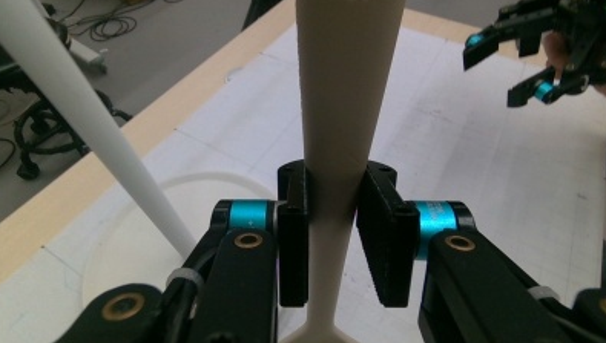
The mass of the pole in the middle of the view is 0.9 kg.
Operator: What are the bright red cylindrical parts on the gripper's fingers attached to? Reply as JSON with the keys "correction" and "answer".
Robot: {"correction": "The cylindrical parts are bright blue, not red.", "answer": "They are attached to the black parts of the gripper."}
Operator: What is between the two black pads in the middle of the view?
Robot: A pale upright pole is between the two black pads.
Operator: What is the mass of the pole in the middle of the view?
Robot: The pole in the middle of the view has a mass of 0.9 kg.
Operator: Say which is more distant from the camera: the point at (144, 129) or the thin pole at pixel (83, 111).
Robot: point at (144, 129)
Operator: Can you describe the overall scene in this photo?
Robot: A black gripper with bright blue parts is closed around a pale upright pole above a light-coloured work surface. Another pale pole stands to the left, and a second black and blue device reaches in at the upper right. Beyond the wooden edge of the table there is a grey floor with cables and the wheeled base of a chair.
